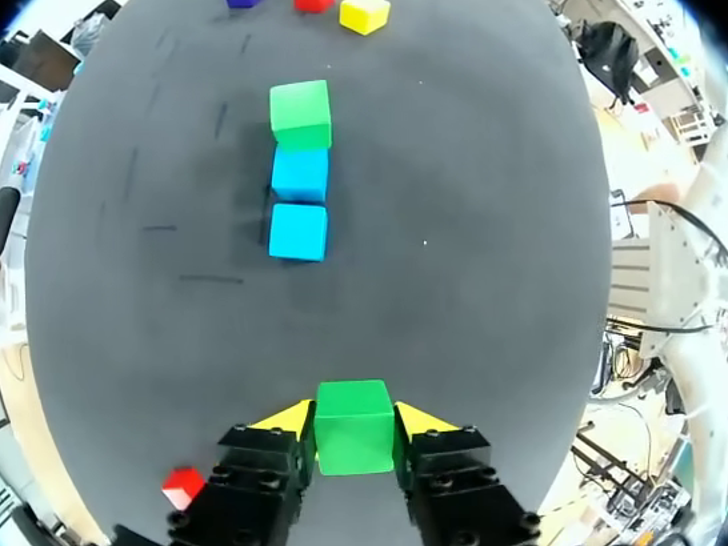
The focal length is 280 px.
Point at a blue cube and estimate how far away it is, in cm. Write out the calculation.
Pixel: (298, 225)
Opposite edges: (271, 229), (326, 234)
Apparent size = √((326 - 271)² + (234 - 229)²) = 55 px
Actual size ≈ 3.1 cm
Distance from the camera = focal length × actual size / apparent size = 280 × 3.1 / 55 = 15.8 cm
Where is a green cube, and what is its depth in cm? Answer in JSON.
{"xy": [355, 413], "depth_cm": 9.8}
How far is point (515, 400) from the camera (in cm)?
20.4
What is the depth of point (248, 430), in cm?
8.0
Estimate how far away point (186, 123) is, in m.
0.163
